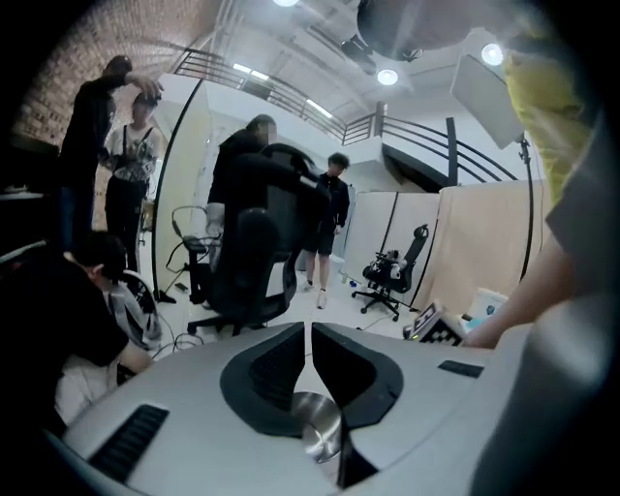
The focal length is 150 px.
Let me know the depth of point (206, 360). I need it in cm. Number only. 4.7
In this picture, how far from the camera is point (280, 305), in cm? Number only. 70.5
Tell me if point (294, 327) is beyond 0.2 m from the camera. Nope
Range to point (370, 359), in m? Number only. 0.053
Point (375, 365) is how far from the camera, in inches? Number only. 1.9
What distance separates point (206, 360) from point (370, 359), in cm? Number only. 7.2
